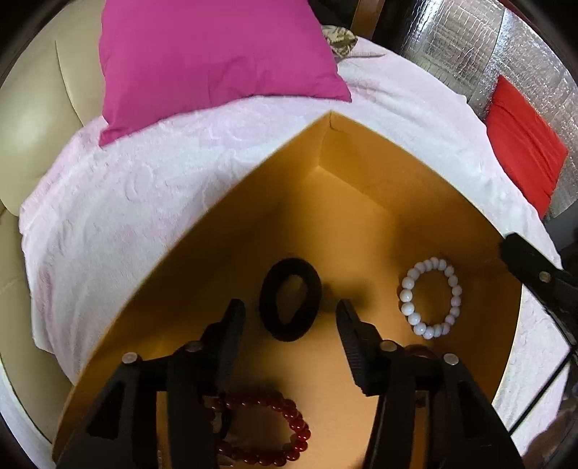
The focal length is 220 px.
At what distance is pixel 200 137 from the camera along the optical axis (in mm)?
210

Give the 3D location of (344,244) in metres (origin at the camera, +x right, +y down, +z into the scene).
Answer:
(0.041, -0.002, 0.157)

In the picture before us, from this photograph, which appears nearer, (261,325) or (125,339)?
(125,339)

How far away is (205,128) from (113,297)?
20.2 centimetres

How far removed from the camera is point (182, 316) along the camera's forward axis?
4.95 inches

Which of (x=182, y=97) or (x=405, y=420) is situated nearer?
(x=405, y=420)

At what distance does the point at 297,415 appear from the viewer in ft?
0.341

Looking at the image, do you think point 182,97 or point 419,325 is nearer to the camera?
point 419,325

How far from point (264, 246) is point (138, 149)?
198mm

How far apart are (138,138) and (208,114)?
0.094 metres

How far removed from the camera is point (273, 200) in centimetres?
15.4

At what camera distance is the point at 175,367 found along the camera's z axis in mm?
63

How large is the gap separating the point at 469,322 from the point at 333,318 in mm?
126

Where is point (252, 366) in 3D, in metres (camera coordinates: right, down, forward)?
(-0.022, 0.072, 0.119)

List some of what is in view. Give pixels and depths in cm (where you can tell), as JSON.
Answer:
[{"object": "open orange box", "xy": [231, 231], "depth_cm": 12.8}, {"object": "white bead bracelet", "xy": [429, 297]}, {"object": "red bead bracelet", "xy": [269, 429]}, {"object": "black hair tie", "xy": [289, 298]}]

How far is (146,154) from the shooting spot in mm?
192

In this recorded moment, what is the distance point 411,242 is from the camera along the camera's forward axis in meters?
0.162

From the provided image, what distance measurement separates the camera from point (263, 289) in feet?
0.442
